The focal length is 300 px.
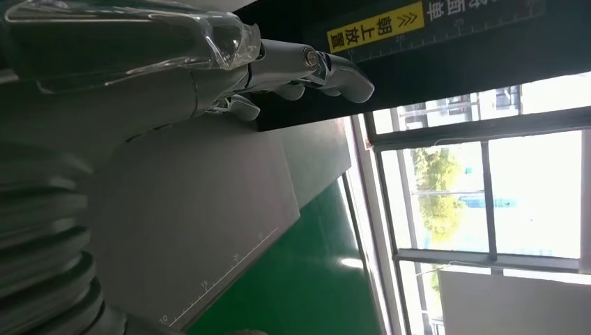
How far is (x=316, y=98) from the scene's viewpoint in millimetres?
299
